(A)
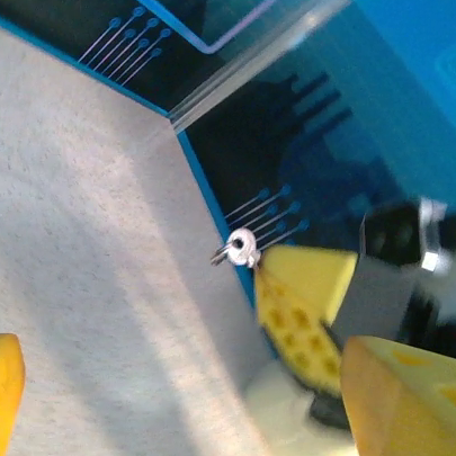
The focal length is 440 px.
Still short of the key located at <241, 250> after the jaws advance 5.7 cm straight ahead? yes
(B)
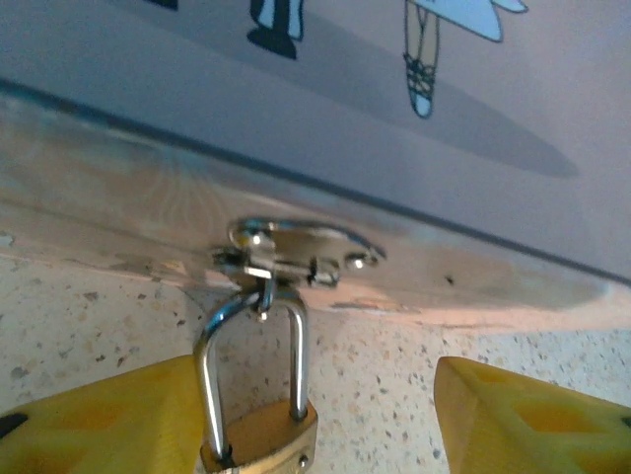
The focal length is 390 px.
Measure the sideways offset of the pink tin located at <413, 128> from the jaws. Roughly 1.3 cm right for the pink tin located at <413, 128>.
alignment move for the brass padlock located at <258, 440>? You'd go 1.5 cm left and 1.4 cm down.
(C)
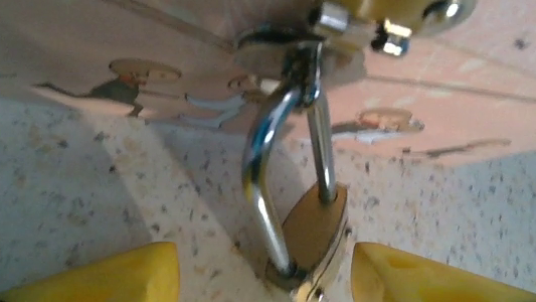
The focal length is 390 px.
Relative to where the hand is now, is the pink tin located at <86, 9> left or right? I'd say left.
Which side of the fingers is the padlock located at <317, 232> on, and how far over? My estimate is 1.3 cm right.
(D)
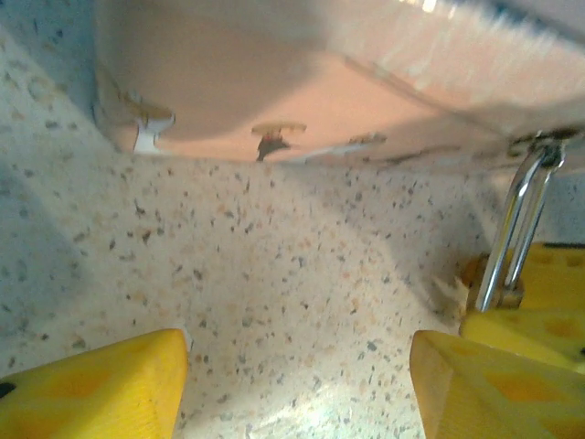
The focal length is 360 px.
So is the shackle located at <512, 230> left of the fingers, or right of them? Right.
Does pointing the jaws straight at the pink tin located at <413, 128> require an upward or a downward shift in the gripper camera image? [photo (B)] It has to go up to point at the pink tin located at <413, 128>.
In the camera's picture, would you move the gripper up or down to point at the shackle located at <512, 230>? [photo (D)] In the picture, up.
